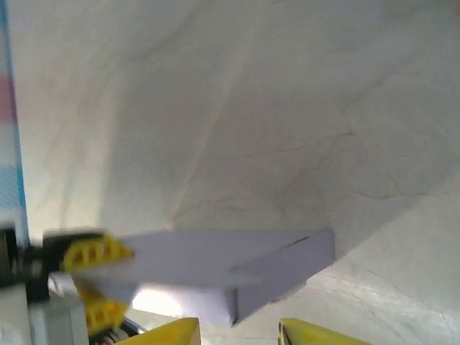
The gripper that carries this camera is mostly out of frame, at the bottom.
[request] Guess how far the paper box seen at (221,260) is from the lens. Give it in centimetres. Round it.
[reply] 23 centimeters
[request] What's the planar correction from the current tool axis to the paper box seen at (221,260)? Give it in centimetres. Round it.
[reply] Left 1 centimeter; down 6 centimeters
